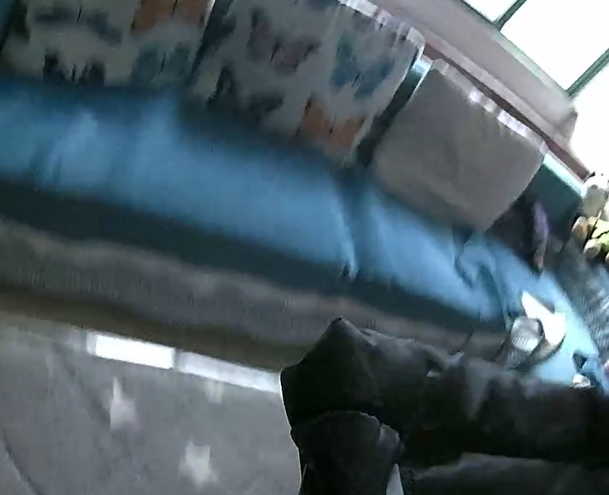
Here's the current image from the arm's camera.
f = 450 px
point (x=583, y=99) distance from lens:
9.1 ft.
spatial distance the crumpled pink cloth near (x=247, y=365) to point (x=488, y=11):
No crumpled pink cloth in view.
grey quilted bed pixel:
Not in frame.
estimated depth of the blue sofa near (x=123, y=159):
3.5 ft.
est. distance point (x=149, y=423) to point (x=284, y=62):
4.6 ft.
